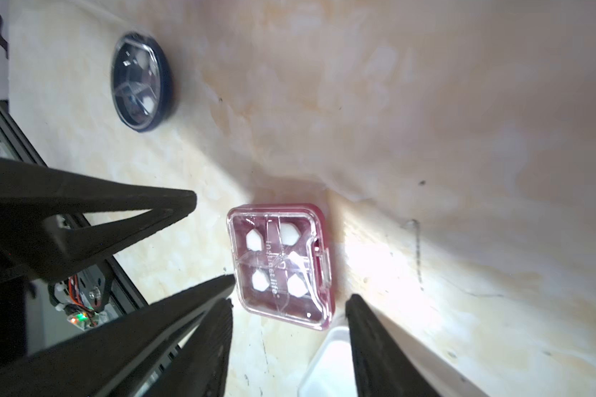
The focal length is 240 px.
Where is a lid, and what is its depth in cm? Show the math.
Pixel: (279, 247)
Edges: (274, 204), (287, 320)
Apparent size = √((287 - 274)² + (320 - 204)²) = 117 px
Physical size ≈ 7.1 cm
Distance = focal length × physical size / apparent size = 240 × 7.1 / 117 = 14.6 cm
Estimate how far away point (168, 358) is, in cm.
18.5
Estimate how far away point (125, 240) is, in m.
0.132
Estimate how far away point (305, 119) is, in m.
0.149
